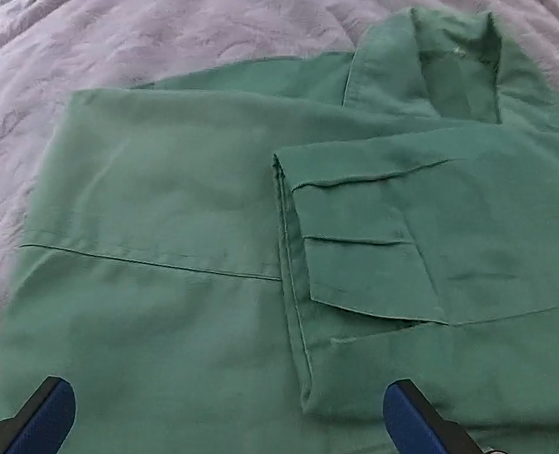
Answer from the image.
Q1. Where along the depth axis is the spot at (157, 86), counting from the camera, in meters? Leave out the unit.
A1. 0.225

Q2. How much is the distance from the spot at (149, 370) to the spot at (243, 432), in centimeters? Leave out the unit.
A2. 4.6

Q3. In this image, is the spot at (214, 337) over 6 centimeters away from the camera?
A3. Yes.

